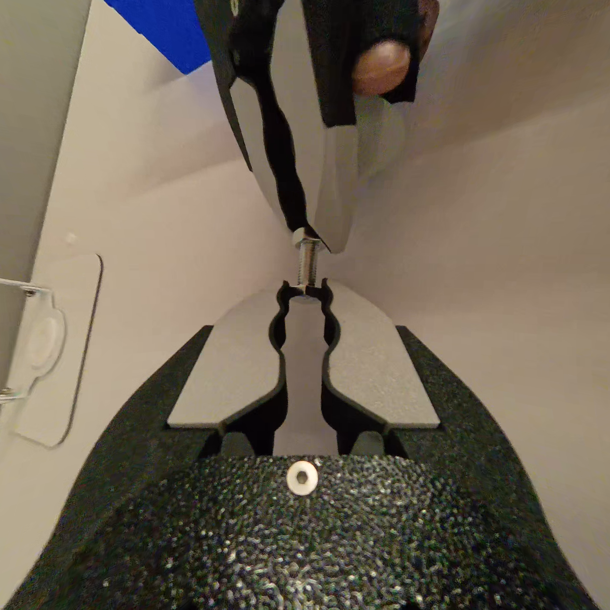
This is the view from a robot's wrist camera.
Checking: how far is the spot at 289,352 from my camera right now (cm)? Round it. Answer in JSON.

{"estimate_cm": 18}

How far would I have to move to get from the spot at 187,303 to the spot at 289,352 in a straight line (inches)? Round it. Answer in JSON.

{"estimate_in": 5}

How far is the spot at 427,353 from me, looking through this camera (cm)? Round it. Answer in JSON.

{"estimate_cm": 9}

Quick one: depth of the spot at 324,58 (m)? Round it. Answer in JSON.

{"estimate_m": 0.08}

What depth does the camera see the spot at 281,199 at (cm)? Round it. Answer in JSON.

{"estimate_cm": 14}

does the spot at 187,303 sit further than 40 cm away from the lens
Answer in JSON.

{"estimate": false}

